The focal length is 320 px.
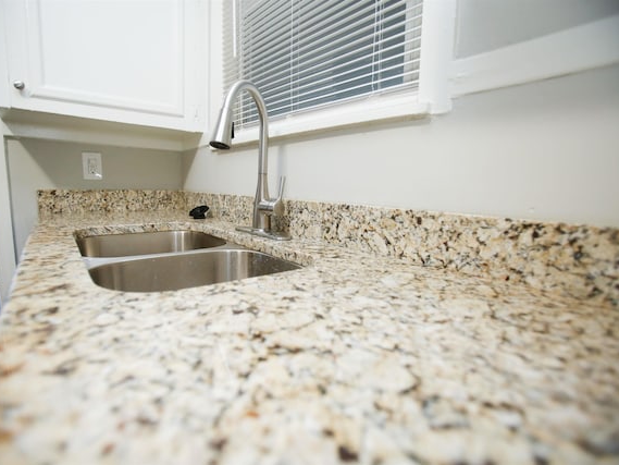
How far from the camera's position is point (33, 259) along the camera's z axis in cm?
60

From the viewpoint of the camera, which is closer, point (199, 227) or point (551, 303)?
point (551, 303)

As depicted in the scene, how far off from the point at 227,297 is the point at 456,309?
30 cm

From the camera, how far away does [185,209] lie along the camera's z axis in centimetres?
176

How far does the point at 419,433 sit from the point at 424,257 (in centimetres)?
48

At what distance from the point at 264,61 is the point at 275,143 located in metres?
0.39

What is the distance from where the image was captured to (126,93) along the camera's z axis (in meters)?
1.26

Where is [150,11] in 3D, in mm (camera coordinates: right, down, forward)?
(-652, -905, 1282)

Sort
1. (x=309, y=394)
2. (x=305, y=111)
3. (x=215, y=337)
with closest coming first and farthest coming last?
(x=309, y=394) → (x=215, y=337) → (x=305, y=111)

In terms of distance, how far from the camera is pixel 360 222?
78 cm

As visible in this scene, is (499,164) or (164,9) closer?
(499,164)

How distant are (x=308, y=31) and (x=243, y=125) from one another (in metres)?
0.48

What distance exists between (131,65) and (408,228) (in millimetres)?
1280

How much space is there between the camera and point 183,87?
1395 mm

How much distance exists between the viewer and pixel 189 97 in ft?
4.66

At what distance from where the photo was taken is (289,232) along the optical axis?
1.00m

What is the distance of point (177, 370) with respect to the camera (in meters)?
0.26

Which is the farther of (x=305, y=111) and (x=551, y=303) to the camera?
(x=305, y=111)

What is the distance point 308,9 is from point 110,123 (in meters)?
0.96

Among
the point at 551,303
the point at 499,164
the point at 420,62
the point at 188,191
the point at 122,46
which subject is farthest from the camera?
the point at 188,191

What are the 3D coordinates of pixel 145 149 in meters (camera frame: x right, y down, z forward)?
(-0.87, -0.44, 1.66)

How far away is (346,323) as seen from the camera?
1.20 feet

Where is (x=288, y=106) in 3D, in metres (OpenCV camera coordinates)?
(-0.07, -0.43, 1.09)
